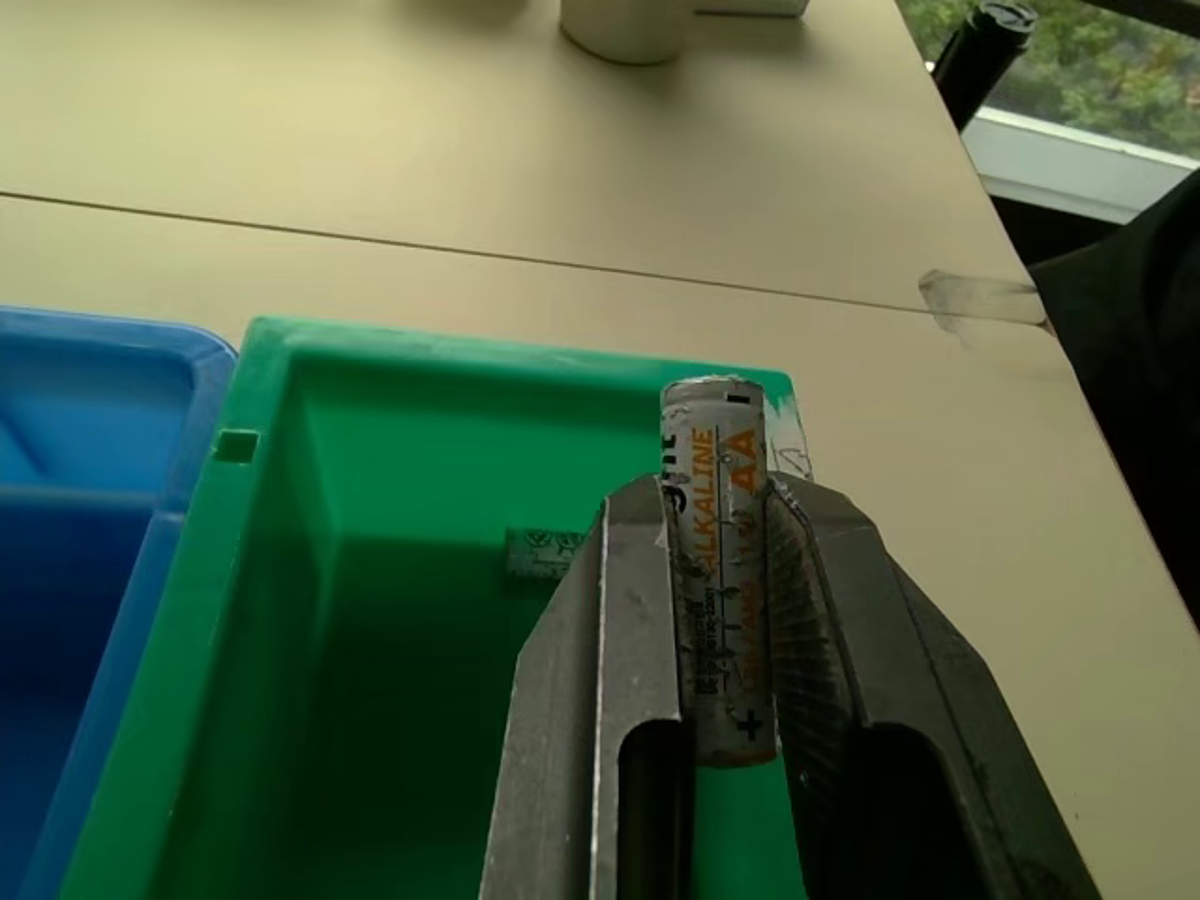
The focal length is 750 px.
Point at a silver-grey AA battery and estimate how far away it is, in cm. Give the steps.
Location: (715, 565)
Endpoints: (709, 377), (723, 765)
Apparent size = √((723 - 709)² + (765 - 377)²) = 388 px
Physical size ≈ 4.8 cm
Depth = focal length · physical size / apparent size = 750 · 4.8 / 388 = 9.3 cm
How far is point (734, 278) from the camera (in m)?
0.322
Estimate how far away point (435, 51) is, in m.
0.373
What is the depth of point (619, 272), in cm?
31.1
